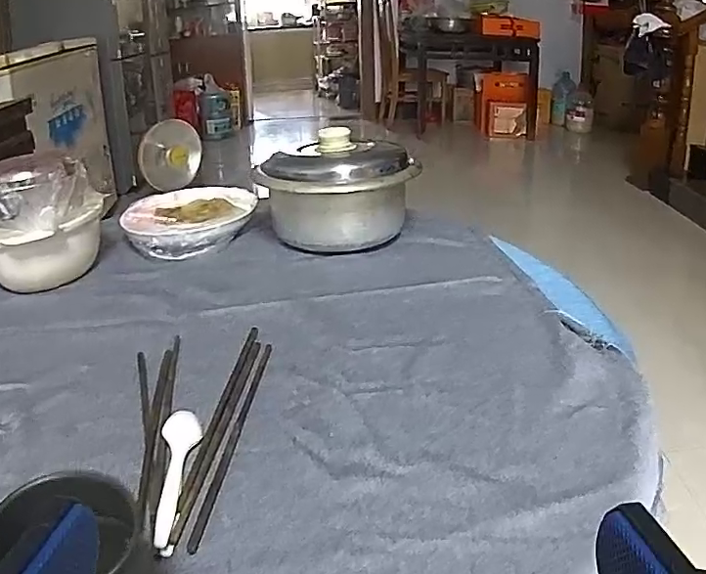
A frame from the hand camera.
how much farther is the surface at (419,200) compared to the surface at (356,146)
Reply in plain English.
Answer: Close to 213 centimetres.
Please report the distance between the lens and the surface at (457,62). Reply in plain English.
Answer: Around 443 centimetres.
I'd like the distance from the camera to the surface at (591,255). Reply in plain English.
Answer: Somewhere near 227 centimetres.
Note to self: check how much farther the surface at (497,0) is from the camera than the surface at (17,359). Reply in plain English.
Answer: 397 centimetres more distance.
